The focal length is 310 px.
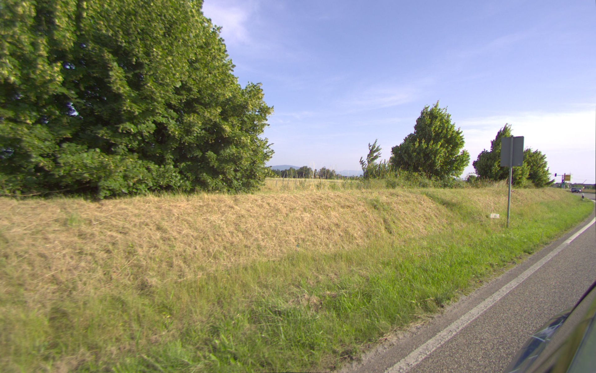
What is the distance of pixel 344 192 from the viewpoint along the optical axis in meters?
8.10

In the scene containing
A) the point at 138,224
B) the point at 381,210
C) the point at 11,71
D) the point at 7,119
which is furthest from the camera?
the point at 381,210

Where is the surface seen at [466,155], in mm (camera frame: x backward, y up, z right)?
(-16001, 1384, 8952)

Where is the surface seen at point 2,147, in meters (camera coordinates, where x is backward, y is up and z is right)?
(-4.37, 0.49, -4.13)

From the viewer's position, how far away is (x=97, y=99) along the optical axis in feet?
18.2

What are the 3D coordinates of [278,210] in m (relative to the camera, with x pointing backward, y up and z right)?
(-5.67, -0.50, -0.28)

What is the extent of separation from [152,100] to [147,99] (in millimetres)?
66

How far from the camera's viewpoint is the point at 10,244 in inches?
125

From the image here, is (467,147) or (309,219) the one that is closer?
(309,219)

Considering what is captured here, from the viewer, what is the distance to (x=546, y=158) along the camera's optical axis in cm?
3875

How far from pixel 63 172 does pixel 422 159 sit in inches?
611

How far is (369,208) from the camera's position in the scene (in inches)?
290

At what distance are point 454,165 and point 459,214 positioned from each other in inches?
290

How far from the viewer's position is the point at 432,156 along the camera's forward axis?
57.2 feet

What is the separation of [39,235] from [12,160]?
222cm

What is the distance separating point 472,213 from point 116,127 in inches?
408

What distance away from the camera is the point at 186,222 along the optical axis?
445 cm

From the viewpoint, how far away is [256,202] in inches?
232

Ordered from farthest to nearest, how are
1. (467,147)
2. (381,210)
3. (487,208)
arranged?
(467,147) → (487,208) → (381,210)

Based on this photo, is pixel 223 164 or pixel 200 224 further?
pixel 223 164

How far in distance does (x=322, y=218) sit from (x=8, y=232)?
15.0 feet

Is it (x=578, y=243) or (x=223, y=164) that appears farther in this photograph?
(x=578, y=243)

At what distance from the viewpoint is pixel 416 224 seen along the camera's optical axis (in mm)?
7659
